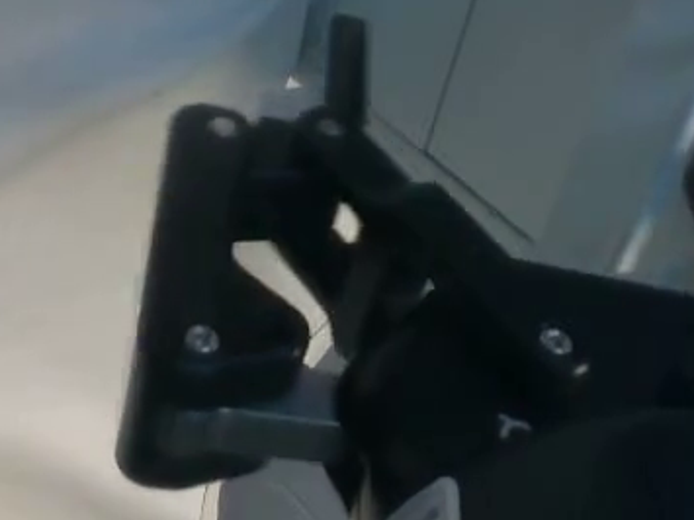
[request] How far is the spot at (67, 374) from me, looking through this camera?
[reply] about 62.6 cm
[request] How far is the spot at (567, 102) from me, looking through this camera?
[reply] about 46.7 cm
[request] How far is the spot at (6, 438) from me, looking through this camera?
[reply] about 62.7 cm
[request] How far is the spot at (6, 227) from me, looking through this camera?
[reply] about 53.3 cm
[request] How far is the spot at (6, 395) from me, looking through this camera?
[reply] about 60.6 cm
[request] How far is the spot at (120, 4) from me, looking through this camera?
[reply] about 49.6 cm
